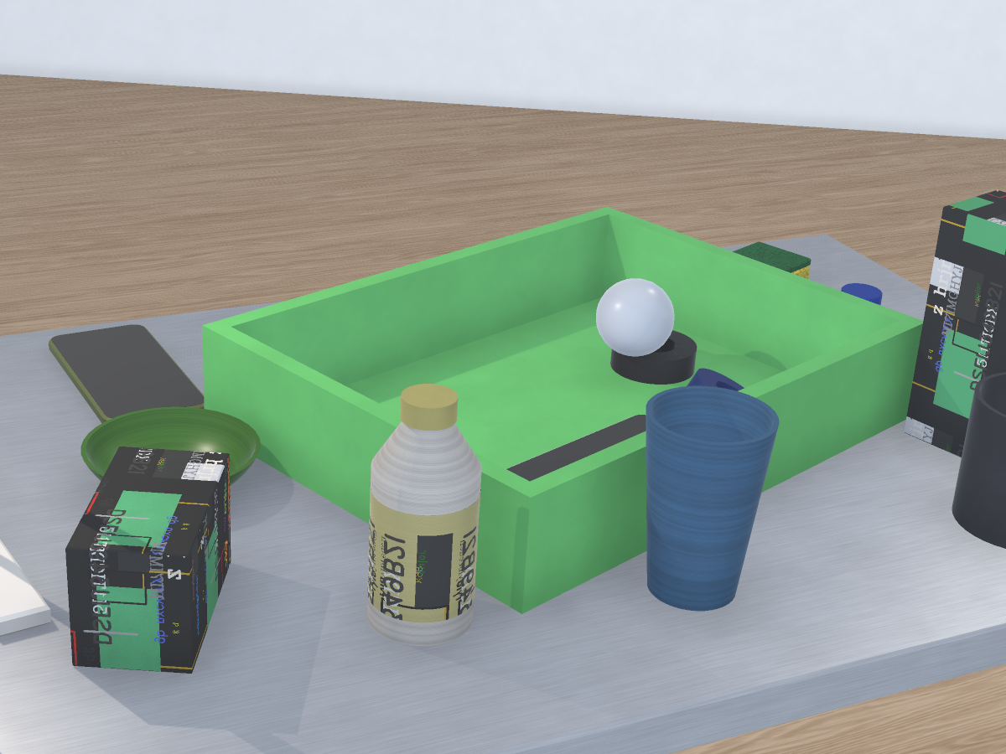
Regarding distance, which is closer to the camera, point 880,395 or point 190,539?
point 190,539

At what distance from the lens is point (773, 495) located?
1095 millimetres

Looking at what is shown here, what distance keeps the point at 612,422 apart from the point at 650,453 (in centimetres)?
23.5

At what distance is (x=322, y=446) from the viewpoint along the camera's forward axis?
1.046 metres

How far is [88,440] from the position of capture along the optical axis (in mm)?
1052

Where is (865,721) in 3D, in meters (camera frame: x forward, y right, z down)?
(2.032, 0.437, 0.416)

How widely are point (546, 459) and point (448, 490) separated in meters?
0.227

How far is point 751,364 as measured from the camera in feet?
4.186

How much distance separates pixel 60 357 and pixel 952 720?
127.7cm

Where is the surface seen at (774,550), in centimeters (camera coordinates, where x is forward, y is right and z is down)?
(103.1, 16.6, 10.6)

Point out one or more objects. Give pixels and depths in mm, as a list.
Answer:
- box (149, 560): 852 mm
- phone (123, 371): 1191 mm

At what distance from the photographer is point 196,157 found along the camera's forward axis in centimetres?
387.1

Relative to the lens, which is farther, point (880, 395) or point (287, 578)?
point (880, 395)

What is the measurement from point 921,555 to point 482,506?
0.934 feet

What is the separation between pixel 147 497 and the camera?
2.956 ft

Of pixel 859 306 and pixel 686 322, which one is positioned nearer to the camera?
pixel 859 306

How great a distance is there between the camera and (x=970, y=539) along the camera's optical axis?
1.057 metres

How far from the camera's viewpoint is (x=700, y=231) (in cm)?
360.1
